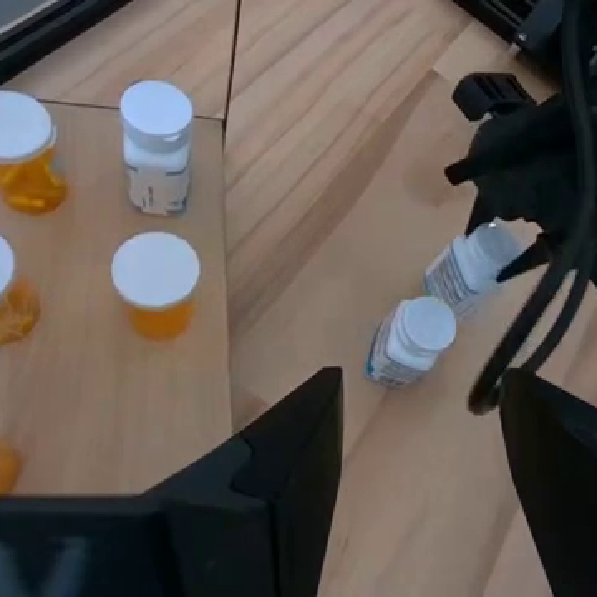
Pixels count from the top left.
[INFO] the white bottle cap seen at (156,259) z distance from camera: 29 cm.
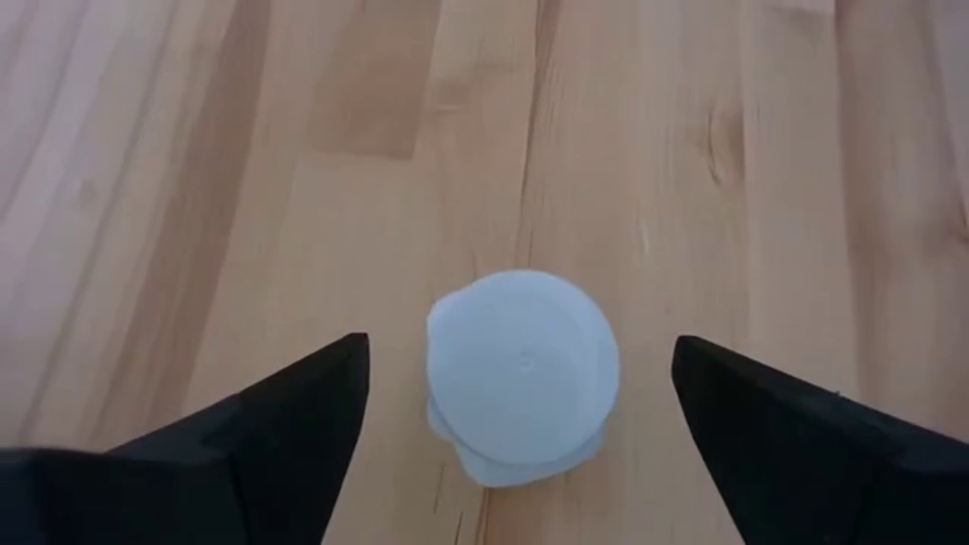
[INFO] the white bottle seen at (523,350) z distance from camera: 10 cm.
